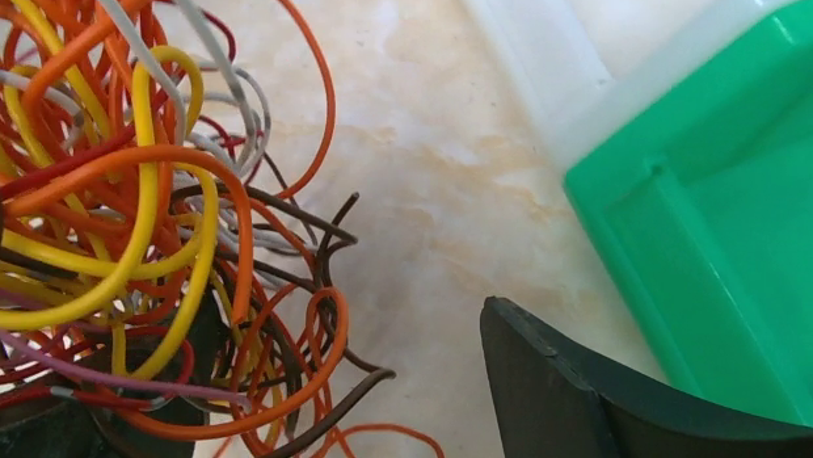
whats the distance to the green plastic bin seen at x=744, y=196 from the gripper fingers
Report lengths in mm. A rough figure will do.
132 mm

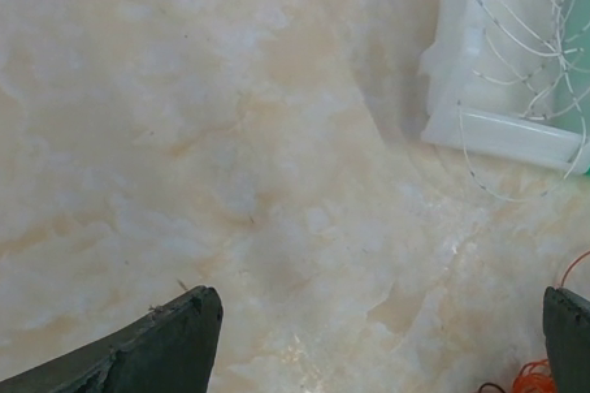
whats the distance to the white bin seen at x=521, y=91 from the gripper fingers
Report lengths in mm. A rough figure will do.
298 mm

